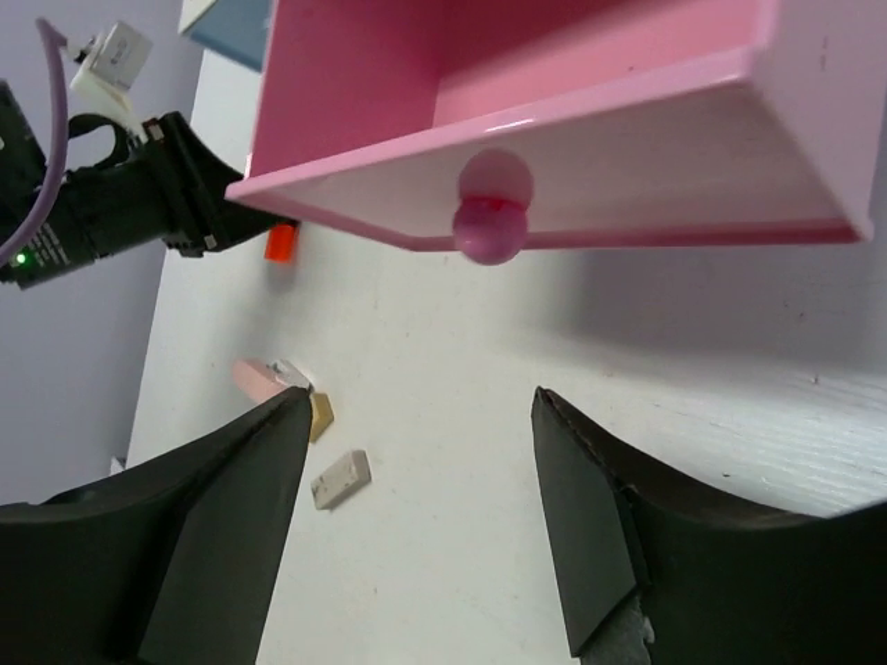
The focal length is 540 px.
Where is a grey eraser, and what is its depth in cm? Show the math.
Position in the image: (347, 477)
Edges: (331, 466), (351, 494)
Span in the image = √((351 − 331)² + (494 − 466)²) = 34 px
Real span ≈ 2.3 cm
Distance from the camera = focal length × real span ÷ span in the image = 540 × 2.3 ÷ 34 = 36.5 cm
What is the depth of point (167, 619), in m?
0.073
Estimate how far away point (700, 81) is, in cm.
6.2
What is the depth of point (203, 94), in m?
0.716
